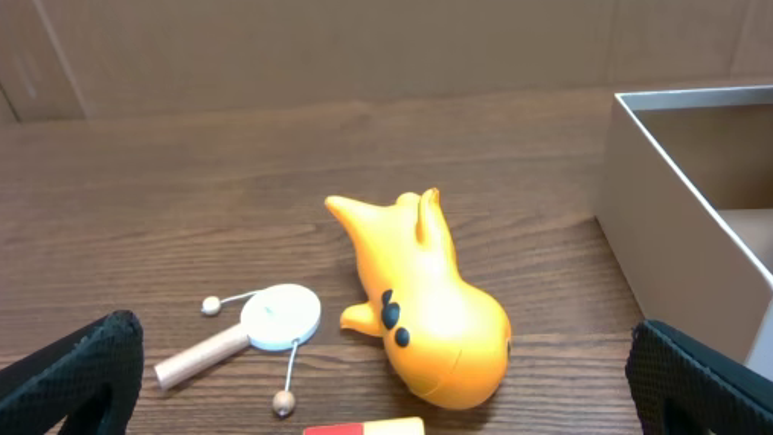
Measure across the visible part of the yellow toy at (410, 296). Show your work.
Physical size ≈ 13.7 cm
Opposite edges: (358, 201), (471, 406)
Size in pixels = √((471 − 358)² + (406 − 201)²) = 234 px
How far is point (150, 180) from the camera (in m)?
0.49
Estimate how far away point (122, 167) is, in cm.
52.0
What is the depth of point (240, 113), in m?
0.61
